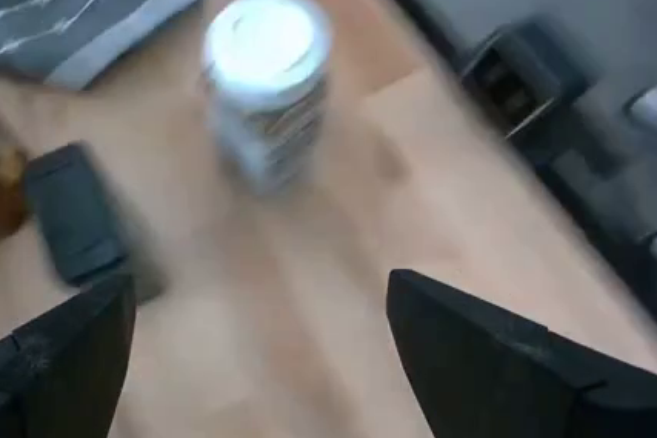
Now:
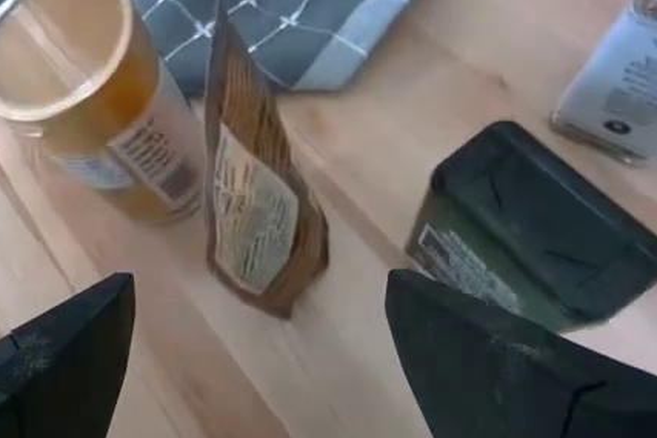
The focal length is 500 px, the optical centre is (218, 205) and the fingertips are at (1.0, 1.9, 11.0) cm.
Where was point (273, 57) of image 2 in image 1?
[32, 54]
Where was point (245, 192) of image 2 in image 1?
out of view
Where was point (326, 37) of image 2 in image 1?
[78, 47]
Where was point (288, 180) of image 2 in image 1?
out of view
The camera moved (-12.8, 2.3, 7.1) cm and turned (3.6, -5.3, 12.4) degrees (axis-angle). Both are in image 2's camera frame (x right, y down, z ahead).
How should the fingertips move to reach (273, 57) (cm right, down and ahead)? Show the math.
In image 1: (32, 54)
Lens distortion: small
With the camera's turn undone = (32, 54) rotated by (-3.6, 5.3, -12.4) degrees = (62, 128)
Disparity in x = 62 − 273 = -211 px
Pixels from centre = 62 − 218 = -156 px
Depth = (focal length × move right − pixels from centre × move ahead) ÷ disparity = (500 × (-12.8) − (-156) × 7.1) ÷ (-211) = (-6400 − (-1107.6)) ÷ (-211) = -5292.4 ÷ (-211) = 25.1 cm
Right of the camera = (x − centre x) × depth ÷ focal length = (273 − 218) × 25.1 ÷ 500 = 2.8 cm
Down from the camera = (y − centre y) × depth ÷ focal length = (57 − 205) × 25.1 ÷ 500 = -7.4 cm
From the fingertips = (right, down, depth) − fingertips = (2.8, -7.4, 25.1) − (1.0, 1.9, 11.0) = (1.8, -9.3, 14.1) cm
Would the fingertips close on that exact spot? no
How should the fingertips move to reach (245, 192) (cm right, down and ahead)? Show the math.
In image 1: out of view, so can't triangulate
Estimated depth ≈ 15.4 cm
Right of the camera = (x − centre x) × depth ÷ focal length = (245 − 218) × 15.4 ÷ 500 = 0.8 cm
Down from the camera = (y − centre y) × depth ÷ focal length = (192 − 205) × 15.4 ÷ 500 = -0.4 cm
From the fingertips = (right, down, depth) − fingertips = (0.8, -0.4, 15.4) − (1.0, 1.9, 11.0) = (-0.2, -2.3, 4.4) cm
Would the fingertips close on that exact spot? no
